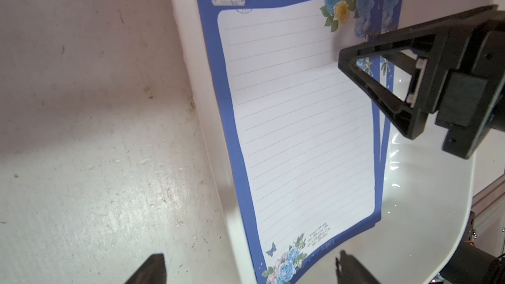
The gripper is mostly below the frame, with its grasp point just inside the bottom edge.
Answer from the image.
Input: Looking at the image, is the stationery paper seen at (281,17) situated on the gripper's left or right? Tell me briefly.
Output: The stationery paper seen at (281,17)? right.
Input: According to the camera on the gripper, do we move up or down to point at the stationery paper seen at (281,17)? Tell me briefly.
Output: In the picture, up.
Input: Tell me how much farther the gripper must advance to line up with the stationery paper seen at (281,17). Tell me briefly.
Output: 0.135 m along the approach axis.
